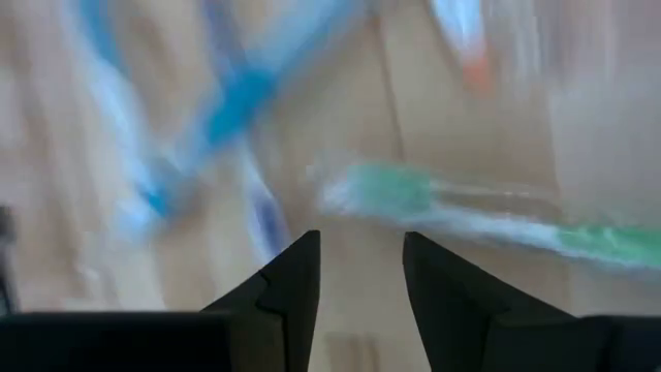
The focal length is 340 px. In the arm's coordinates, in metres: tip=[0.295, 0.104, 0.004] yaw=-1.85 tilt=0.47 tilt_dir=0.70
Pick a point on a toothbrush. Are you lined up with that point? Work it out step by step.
Toothbrush: pixel (388, 192)
Where the gripper would land: (375, 233)
Error right in the picture ~ 0.005 m
Error up in the picture ~ 0.015 m
Picture right, in the arm's axes = (cos(yaw), sin(yaw)) = (cos(-1.85), sin(-1.85)) = (-0.276, -0.961)
Picture up, in the arm's axes = (-sin(yaw), cos(yaw)) = (0.961, -0.276)
Move = error right * picture right + error up * picture up = 0.005 * (-0.276, -0.961) + 0.015 * (0.961, -0.276) = (0.013, -0.009) m
New position = tip + move = (0.295, 0.104) + (0.013, -0.009) = (0.308, 0.095) m
Length of the move = sqrt(0.013**2 + (-0.009)**2) = 0.016 m
Lined up (within 0.02 m)? 0.016 < 0.02, so yes
